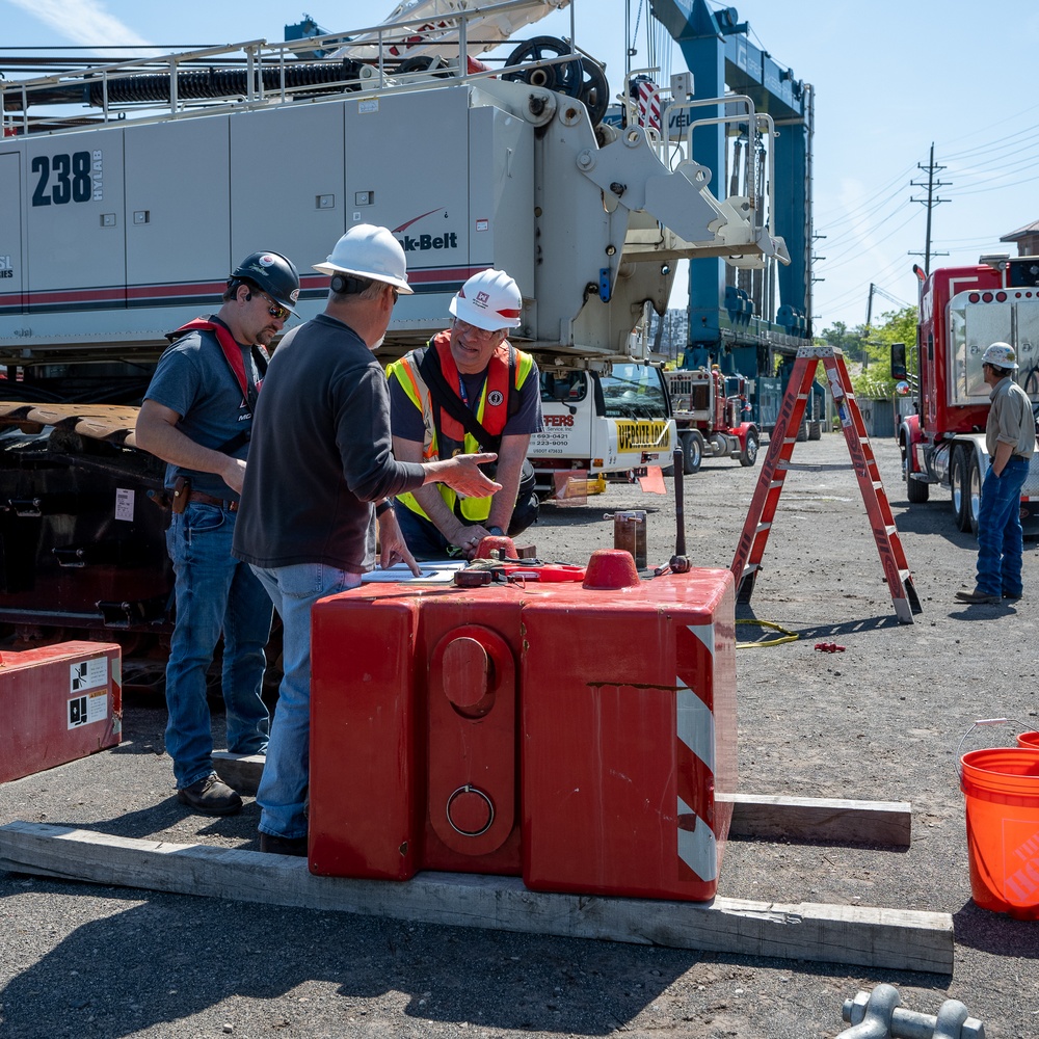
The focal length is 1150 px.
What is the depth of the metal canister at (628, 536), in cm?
412.9
